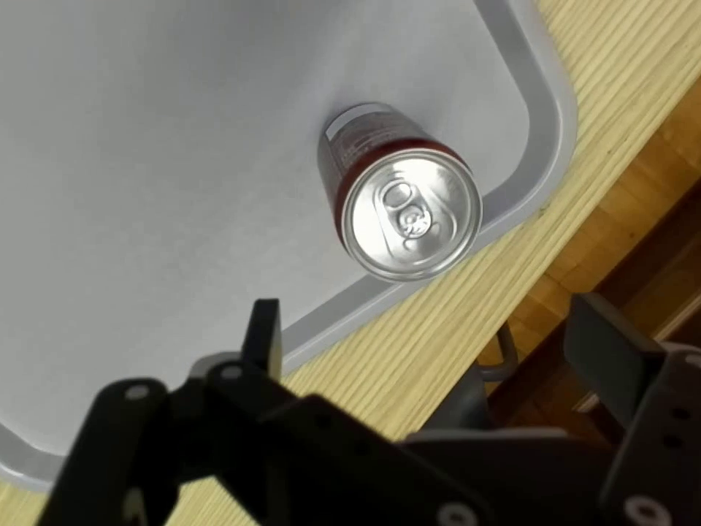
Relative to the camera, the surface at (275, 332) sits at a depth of 0.138 m.
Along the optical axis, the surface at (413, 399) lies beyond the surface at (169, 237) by 0.077 m.
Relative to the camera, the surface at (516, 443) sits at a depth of 0.094 m.
